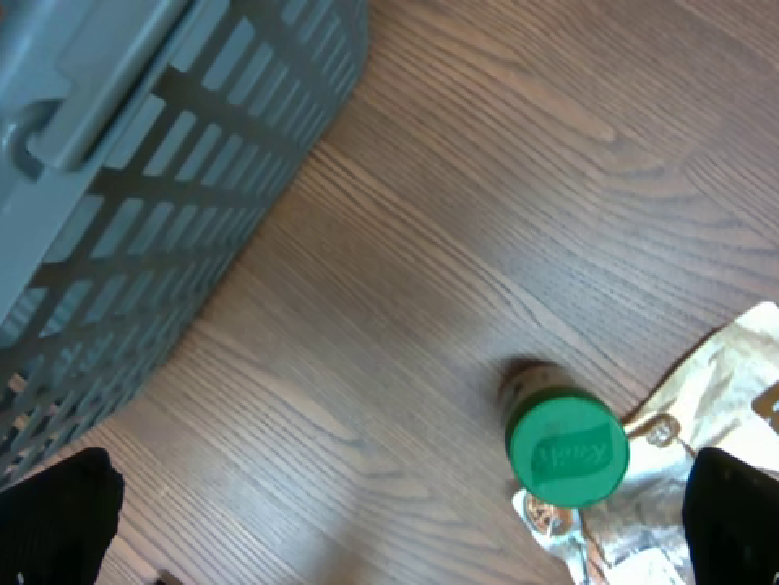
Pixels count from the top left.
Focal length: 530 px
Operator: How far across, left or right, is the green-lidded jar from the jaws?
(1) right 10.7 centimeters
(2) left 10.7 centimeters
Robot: 1
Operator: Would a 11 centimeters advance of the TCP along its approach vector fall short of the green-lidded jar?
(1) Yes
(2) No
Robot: 1
